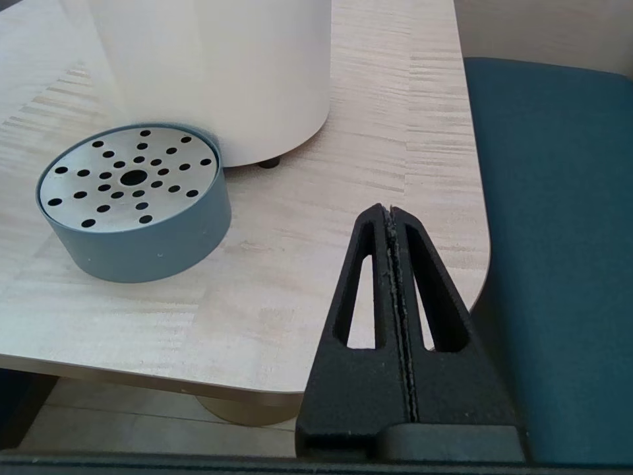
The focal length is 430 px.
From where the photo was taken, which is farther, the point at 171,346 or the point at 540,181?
the point at 540,181

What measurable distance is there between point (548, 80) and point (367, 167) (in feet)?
3.261

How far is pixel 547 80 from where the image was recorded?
3.639 ft

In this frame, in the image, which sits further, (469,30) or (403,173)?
(469,30)

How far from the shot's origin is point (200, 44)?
289 millimetres

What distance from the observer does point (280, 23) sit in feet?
0.984

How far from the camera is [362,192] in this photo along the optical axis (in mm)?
358

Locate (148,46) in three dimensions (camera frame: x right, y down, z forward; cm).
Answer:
(-11.3, -12.9, 29.3)

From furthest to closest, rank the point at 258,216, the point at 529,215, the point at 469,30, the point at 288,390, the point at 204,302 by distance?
the point at 469,30, the point at 529,215, the point at 258,216, the point at 204,302, the point at 288,390

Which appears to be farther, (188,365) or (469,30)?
(469,30)

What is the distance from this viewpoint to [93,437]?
965 millimetres

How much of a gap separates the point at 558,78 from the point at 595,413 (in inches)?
37.06

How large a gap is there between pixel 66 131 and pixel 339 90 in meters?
0.285

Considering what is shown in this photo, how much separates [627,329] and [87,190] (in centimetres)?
71.2

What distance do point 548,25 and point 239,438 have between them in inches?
54.86

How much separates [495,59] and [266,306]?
120.9cm

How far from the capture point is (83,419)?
39.13 inches

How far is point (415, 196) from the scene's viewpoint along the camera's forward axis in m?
0.354

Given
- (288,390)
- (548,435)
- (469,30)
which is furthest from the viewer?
(469,30)

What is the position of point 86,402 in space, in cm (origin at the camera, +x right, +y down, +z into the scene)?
(-53.5, 38.4, 101.9)

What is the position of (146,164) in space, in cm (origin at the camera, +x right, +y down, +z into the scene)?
(-12.3, -5.2, 31.4)

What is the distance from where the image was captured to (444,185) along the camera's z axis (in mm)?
364

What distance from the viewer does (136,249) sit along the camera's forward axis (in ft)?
0.898
